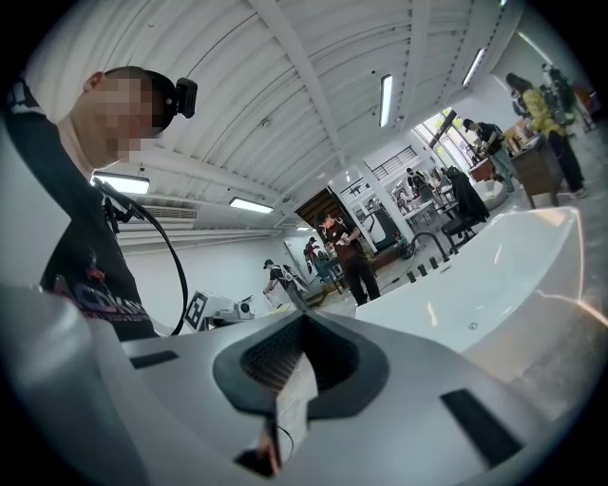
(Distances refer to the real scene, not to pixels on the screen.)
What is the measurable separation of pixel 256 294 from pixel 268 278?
2.191 ft

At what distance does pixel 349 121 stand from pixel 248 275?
3.91 meters

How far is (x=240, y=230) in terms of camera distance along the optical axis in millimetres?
3272

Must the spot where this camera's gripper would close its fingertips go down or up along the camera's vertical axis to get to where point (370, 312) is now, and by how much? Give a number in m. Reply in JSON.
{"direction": "down", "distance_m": 0.437}

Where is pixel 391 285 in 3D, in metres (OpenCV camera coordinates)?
(1.460, 0.722, 2.125)

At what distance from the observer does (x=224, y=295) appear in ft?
8.28

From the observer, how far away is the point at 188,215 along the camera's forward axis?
6.189 ft

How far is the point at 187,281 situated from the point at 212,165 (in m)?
1.96

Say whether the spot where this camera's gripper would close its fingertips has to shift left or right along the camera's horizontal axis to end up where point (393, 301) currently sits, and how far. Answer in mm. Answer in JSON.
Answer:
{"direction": "right", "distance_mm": 608}

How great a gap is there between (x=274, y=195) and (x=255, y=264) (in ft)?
6.05

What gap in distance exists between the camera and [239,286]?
9.612 ft

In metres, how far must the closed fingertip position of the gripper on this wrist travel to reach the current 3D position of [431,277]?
1.11

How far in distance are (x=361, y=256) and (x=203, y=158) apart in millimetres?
2446

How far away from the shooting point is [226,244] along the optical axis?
10.510 feet

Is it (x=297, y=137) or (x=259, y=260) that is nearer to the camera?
(x=297, y=137)

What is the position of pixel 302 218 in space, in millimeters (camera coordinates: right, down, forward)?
(-49, -752, 4619)

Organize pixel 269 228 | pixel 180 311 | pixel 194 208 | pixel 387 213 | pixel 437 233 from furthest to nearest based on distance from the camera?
pixel 269 228 → pixel 387 213 → pixel 437 233 → pixel 194 208 → pixel 180 311

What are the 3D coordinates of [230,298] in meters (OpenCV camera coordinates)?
(-1.474, 1.135, 2.588)

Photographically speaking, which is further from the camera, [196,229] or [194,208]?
[196,229]

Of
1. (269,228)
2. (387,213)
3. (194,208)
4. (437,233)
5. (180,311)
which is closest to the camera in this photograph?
(180,311)

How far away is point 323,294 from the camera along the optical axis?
3642mm

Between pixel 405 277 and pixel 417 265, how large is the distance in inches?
14.40

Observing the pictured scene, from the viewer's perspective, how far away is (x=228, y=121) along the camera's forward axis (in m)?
1.23

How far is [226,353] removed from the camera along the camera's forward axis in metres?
0.06

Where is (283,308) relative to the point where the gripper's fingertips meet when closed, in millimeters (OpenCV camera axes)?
(-464, 1470, 3011)

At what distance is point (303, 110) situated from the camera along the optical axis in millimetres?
1567

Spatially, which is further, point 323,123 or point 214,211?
point 214,211
